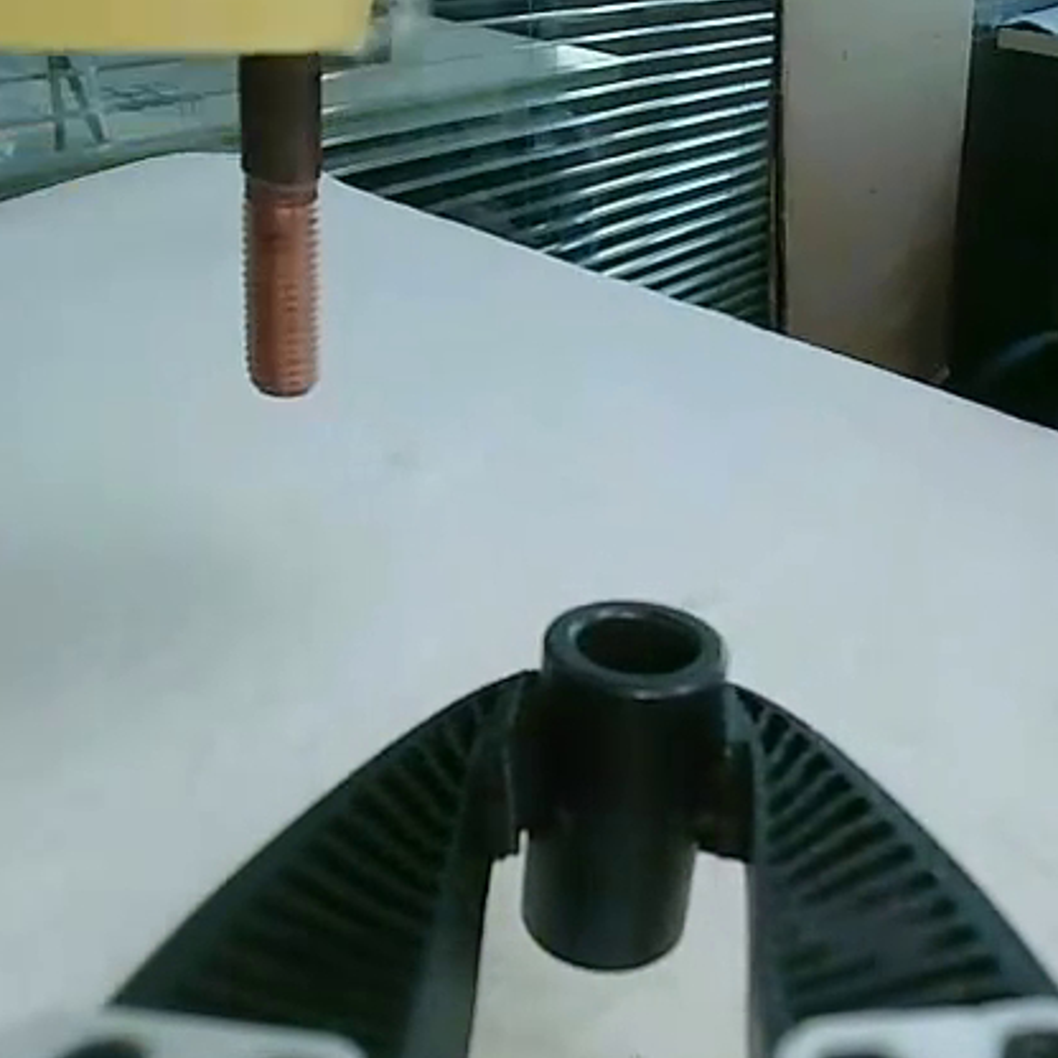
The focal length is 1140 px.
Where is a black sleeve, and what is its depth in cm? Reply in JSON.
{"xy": [626, 782], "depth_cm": 12.0}
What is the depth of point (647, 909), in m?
0.129
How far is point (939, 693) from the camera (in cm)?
33.6
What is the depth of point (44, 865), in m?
0.253
